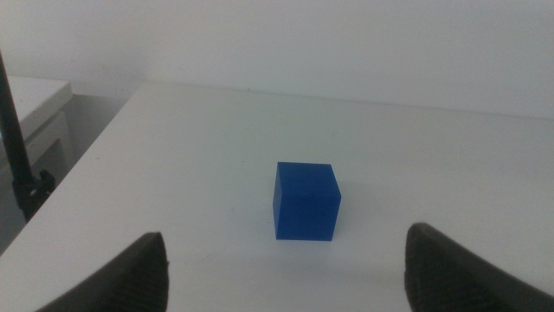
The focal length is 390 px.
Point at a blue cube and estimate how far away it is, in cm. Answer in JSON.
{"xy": [306, 198], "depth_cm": 31.6}
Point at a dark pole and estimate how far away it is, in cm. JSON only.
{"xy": [33, 189], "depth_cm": 45.9}
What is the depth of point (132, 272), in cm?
9.2
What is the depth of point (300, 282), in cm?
30.7
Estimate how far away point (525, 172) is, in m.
0.487
